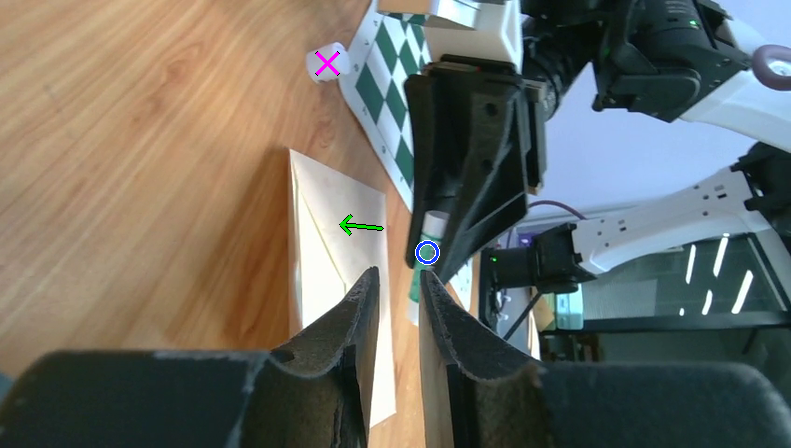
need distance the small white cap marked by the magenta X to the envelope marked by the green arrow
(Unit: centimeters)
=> approx. 9.8 centimetres
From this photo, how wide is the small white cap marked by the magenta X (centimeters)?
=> approx. 2.6 centimetres
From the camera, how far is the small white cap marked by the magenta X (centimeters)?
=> approx. 24.0 centimetres
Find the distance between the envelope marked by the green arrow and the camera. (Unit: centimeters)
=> approx. 25.8 centimetres
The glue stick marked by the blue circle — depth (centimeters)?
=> approx. 25.7 centimetres
